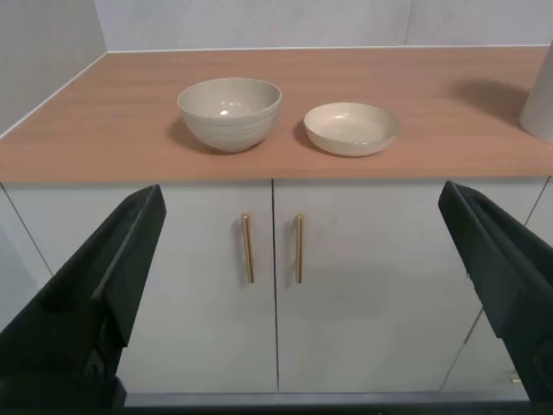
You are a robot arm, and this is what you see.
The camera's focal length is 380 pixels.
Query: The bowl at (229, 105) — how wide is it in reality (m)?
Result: 0.120 m
